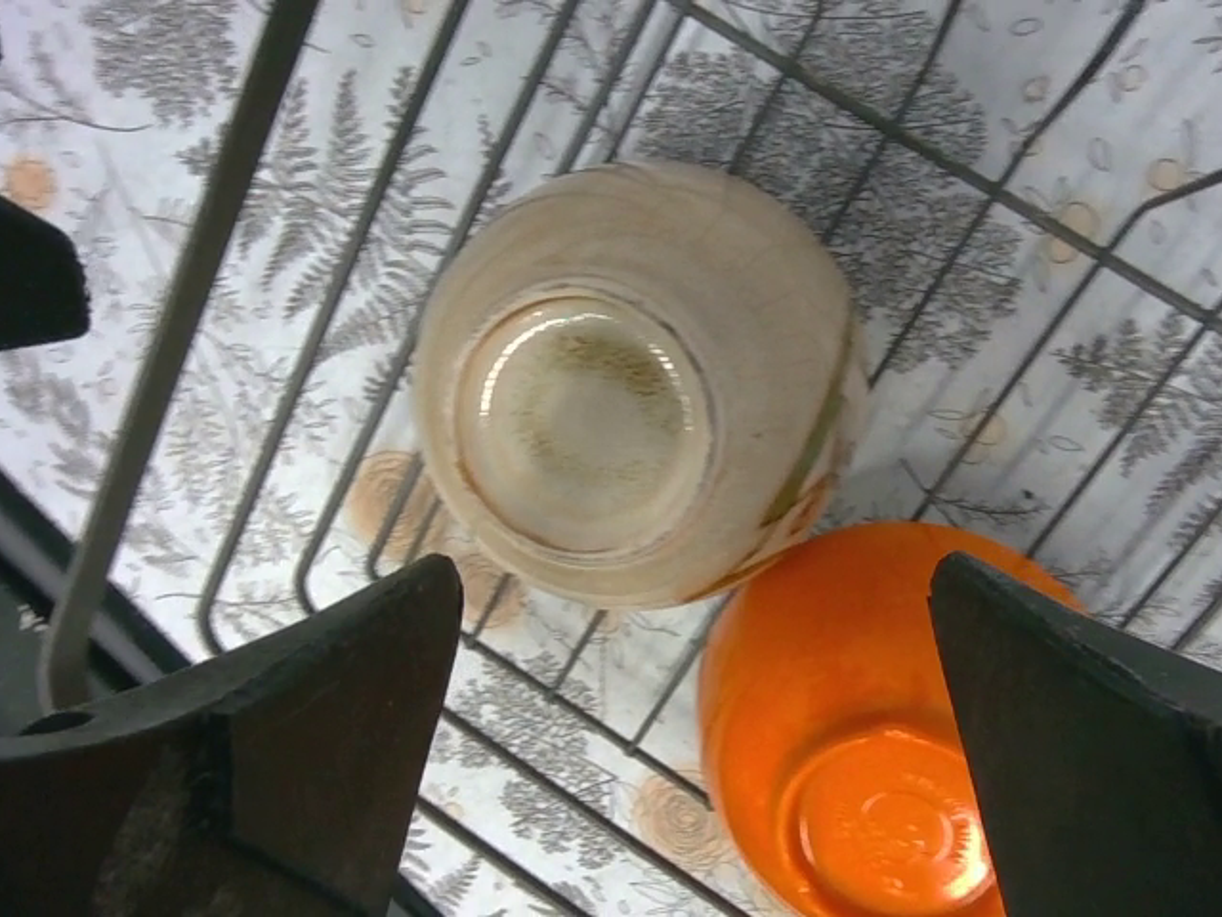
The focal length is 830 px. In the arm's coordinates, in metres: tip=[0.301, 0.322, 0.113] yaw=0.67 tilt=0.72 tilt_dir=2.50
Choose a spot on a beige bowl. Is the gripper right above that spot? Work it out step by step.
Beige bowl: pixel (627, 383)
Where the gripper would land: (720, 536)
Gap right in the image ≈ -0.018 m
Gap up in the image ≈ 0.032 m
Image right, in the arm's axes = (cos(yaw), sin(yaw)) = (cos(0.67), sin(0.67)) = (0.784, 0.621)
Image up, in the arm's axes = (-sin(yaw), cos(yaw)) = (-0.621, 0.784)
Move = gap right × image right + gap up × image up = -0.018 × (0.784, 0.621) + 0.032 × (-0.621, 0.784) = (-0.034, 0.014) m
Goal = tip + move = (0.301, 0.322) + (-0.034, 0.014) = (0.267, 0.336) m
Length of the move = √((-0.034)² + 0.014²) = 0.037 m
Lined up (within 0.02 m)? 0.037 ≥ 0.02, so no
